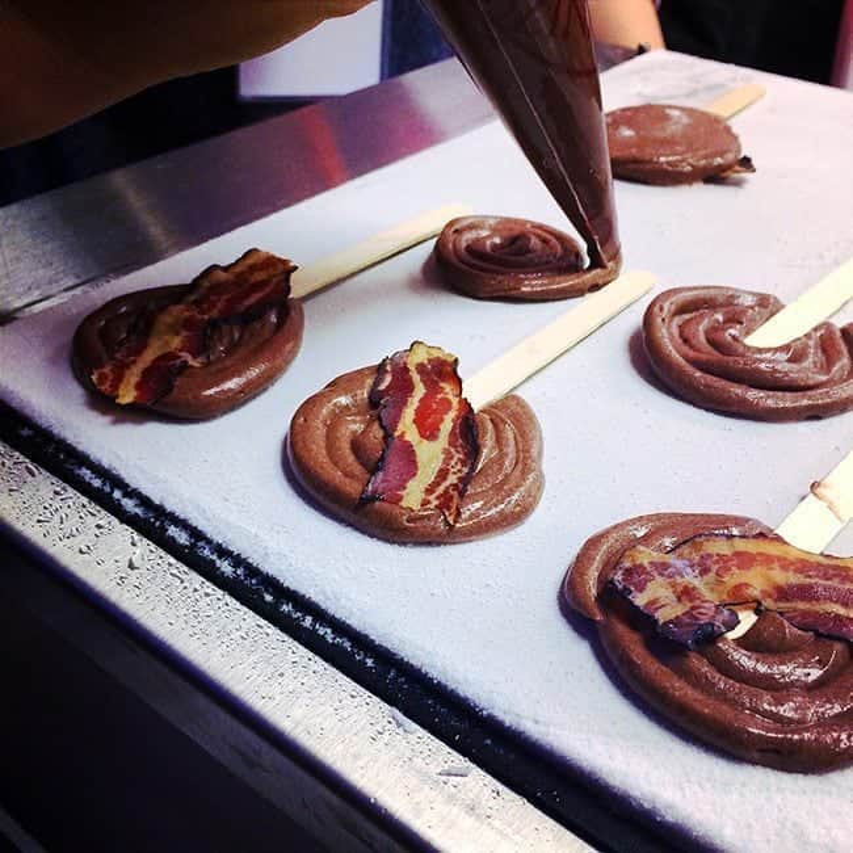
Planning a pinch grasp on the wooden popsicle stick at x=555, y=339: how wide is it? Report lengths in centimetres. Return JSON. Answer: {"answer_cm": 0.9}
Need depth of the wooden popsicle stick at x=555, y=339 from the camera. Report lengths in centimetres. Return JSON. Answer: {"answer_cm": 48.4}
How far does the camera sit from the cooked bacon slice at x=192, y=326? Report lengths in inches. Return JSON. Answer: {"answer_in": 18.5}
